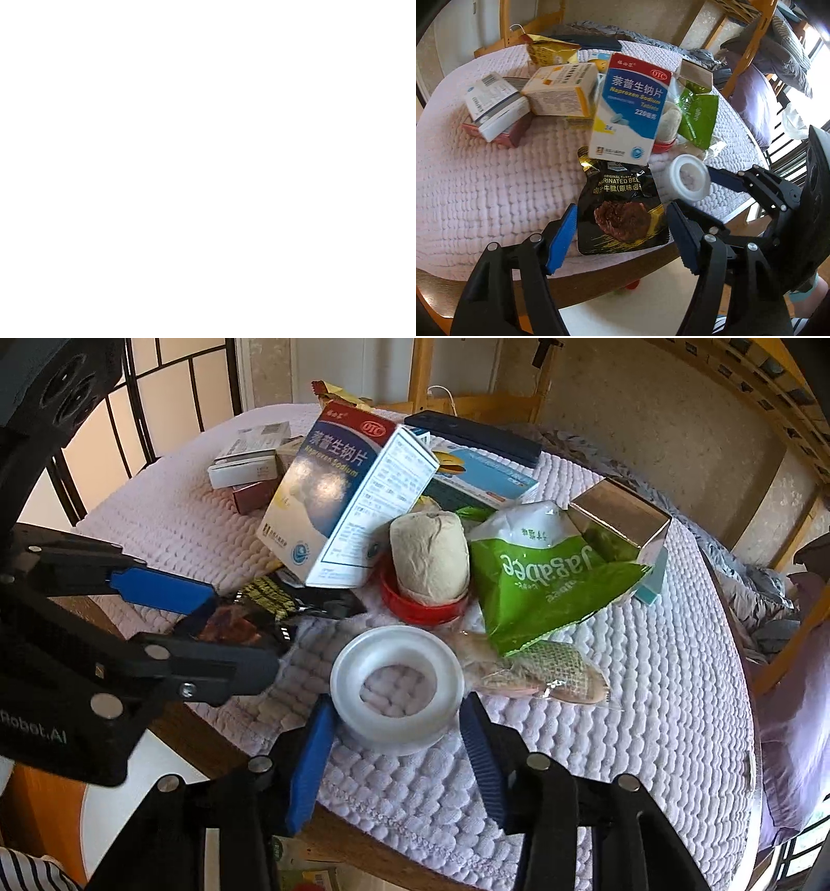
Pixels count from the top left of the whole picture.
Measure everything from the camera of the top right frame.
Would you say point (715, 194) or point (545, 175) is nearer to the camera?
point (545, 175)

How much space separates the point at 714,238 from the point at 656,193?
0.203 ft

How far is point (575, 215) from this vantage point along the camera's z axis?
10.5 cm

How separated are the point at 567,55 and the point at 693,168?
0.162 metres

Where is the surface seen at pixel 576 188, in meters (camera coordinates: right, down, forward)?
(-0.037, 0.016, 0.126)

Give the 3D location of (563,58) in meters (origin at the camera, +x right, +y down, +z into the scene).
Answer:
(-0.052, -0.099, 0.110)

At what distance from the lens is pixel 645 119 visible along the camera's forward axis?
0.341ft

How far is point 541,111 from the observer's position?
129 mm

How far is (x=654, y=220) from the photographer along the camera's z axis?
11.3 cm

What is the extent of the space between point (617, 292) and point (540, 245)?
409mm

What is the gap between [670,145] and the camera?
0.156 m

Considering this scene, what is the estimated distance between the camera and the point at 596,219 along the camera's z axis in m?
0.110

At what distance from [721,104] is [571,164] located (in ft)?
1.117

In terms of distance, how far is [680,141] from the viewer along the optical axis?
18.2 centimetres

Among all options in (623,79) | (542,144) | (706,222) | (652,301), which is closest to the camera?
(623,79)

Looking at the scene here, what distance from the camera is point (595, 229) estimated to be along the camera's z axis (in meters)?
0.107

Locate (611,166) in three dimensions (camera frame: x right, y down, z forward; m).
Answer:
(-0.008, -0.003, 0.127)

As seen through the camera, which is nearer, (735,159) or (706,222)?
(706,222)

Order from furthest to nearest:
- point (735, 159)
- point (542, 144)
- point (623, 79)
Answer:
1. point (735, 159)
2. point (542, 144)
3. point (623, 79)

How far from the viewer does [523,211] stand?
0.344ft

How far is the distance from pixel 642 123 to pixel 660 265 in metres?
0.121

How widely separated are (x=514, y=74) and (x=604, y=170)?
0.204m

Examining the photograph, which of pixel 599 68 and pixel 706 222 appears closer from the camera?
pixel 706 222
